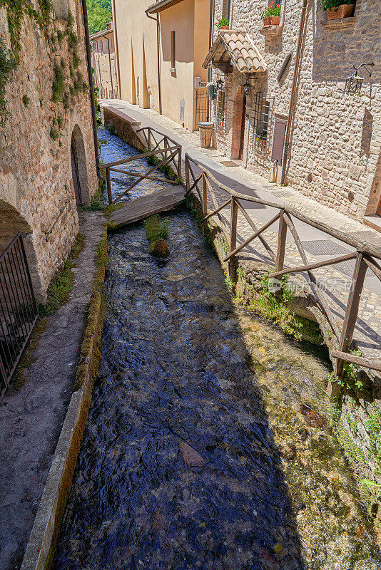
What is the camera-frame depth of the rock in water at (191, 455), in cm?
442.6
